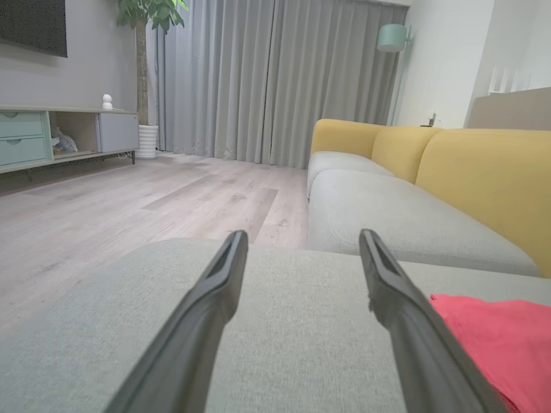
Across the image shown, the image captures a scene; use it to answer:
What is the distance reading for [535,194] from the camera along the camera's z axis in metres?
0.72

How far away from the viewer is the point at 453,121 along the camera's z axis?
1.85m

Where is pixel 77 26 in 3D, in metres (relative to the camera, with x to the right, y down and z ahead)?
(-1.615, -1.474, 2.406)

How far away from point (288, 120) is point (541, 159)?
321.3 centimetres

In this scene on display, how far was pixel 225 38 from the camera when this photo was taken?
11.593 feet

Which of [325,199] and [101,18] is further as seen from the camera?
[101,18]

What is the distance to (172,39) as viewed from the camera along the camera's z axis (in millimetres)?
3600

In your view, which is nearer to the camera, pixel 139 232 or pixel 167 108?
pixel 139 232

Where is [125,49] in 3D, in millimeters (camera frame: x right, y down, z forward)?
(-1531, -1620, 3034)

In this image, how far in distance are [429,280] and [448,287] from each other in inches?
1.09

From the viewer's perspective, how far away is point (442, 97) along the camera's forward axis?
2041mm

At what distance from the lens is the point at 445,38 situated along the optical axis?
2.11 meters

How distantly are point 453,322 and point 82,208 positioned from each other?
1.86 metres

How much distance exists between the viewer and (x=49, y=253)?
3.747 feet

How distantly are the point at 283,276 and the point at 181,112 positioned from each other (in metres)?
3.88

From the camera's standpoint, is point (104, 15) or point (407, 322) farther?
point (104, 15)

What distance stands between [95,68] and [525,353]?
3.36 metres

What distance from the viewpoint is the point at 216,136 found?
152.05 inches

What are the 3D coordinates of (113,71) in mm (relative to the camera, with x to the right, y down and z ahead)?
(-1582, -1323, 2908)

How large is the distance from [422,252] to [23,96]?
266.9 cm

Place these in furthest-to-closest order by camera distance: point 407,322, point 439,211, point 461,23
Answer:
1. point 461,23
2. point 439,211
3. point 407,322

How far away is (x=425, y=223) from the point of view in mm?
732

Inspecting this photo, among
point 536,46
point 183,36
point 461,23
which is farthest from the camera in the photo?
point 183,36
